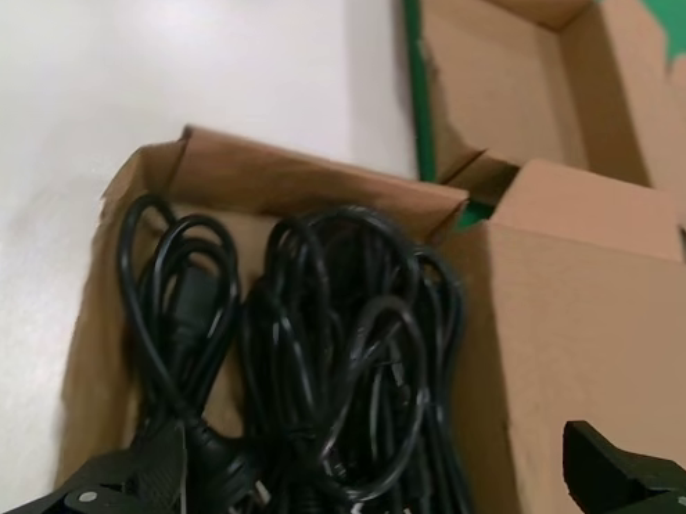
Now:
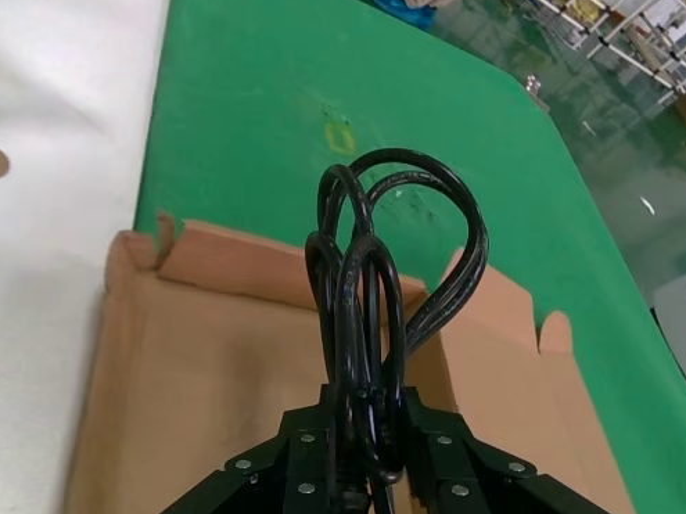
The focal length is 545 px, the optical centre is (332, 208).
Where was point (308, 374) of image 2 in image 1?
[515, 45]
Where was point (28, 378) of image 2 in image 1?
[368, 8]
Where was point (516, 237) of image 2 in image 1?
[652, 9]
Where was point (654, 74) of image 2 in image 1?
out of view
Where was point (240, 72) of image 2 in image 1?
out of view
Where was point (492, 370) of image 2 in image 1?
[638, 61]
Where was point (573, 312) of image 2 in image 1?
out of view
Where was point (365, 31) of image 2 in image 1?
out of view
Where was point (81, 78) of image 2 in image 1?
out of view
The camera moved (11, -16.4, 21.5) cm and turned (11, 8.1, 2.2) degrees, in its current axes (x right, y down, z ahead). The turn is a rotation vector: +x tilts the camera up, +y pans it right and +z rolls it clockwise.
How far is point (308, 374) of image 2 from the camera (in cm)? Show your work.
Match in image 1: (515, 45)
Lens distortion: small
Corrected for the turn = (515, 45) rotated by (-11, -8.1, -2.2) degrees = (423, 153)
Shift in y = 153 - 374 = -221 px
Pixels from centre = 153 - 208 = -55 px
Depth = (focal length × move down - pixels from centre × move ahead) / shift = (545 × (-16.4) - (-55) × 21.5) / (-221) = (-8938 - (-1182.5)) / (-221) = -7755.5 / (-221) = 35.1 cm
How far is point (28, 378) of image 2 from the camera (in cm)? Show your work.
Match in image 1: (368, 8)
Lens distortion: small
Corrected for the turn = (368, 8) rotated by (-11, -8.1, -2.2) degrees = (285, 120)
Shift in y = 120 - 378 = -258 px
Pixels from centre = 120 - 208 = -88 px
Depth = (focal length × move down - pixels from centre × move ahead) / shift = (545 × (-16.4) - (-88) × 21.5) / (-258) = (-8938 - (-1892)) / (-258) = -7046 / (-258) = 27.3 cm
